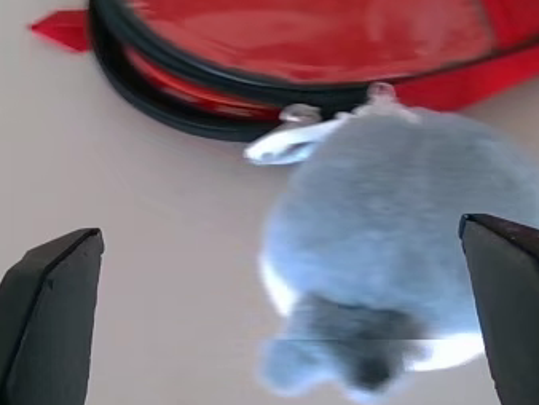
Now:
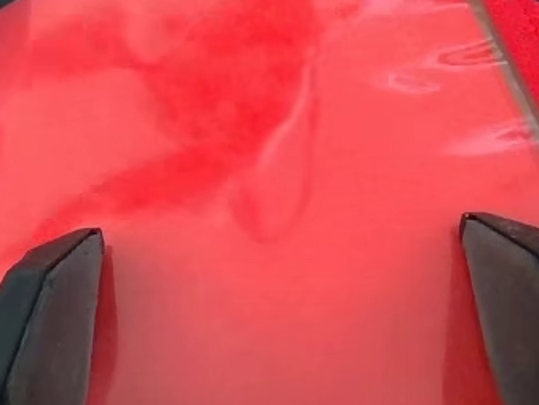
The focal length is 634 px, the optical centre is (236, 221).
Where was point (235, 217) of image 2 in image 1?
[307, 0]
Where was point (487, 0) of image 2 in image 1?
out of view
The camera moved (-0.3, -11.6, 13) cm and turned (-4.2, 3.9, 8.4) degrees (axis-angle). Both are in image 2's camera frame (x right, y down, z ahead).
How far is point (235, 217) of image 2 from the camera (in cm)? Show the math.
In image 1: (307, 0)
Lens distortion: small
With the camera's turn undone = (307, 0) rotated by (4.2, -3.9, -8.4) degrees = (228, -58)
Parallax in y = -58 - 217 = -275 px
Pixels from centre = -58 - 221 = -279 px
Depth = (focal length * move down - pixels from centre * move ahead) / parallax = (634 * (-11.6) - (-279) * 13) / (-275) = (-7354.4 - (-3627)) / (-275) = -3727.4 / (-275) = 13.6 cm
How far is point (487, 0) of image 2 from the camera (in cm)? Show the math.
In image 1: out of view, so can't triangulate
Depth ~ 15.1 cm
